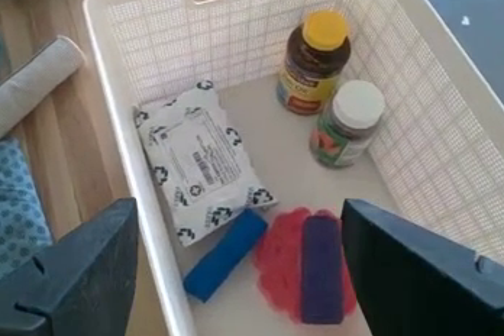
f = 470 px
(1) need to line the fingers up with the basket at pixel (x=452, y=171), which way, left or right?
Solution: Right
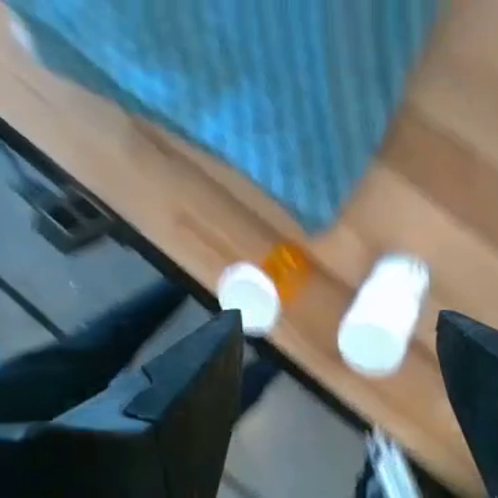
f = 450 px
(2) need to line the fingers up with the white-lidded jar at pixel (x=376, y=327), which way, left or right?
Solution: Right
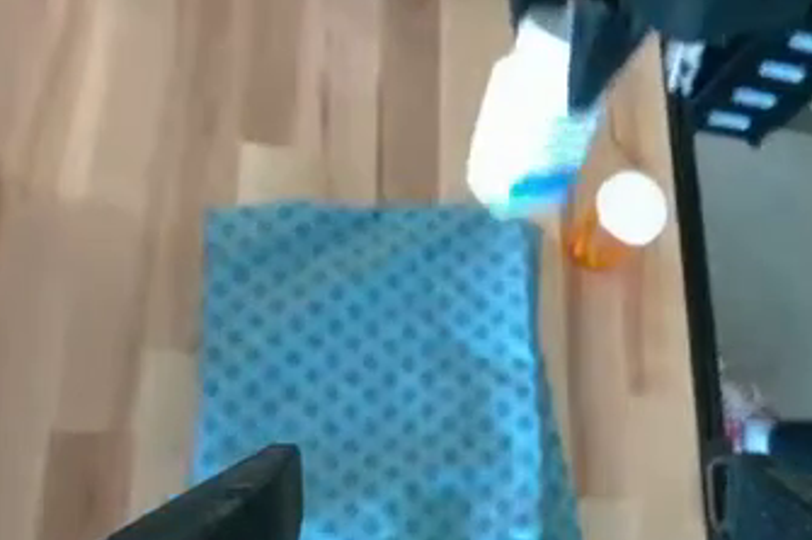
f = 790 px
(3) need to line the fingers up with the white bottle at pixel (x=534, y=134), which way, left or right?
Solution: Right
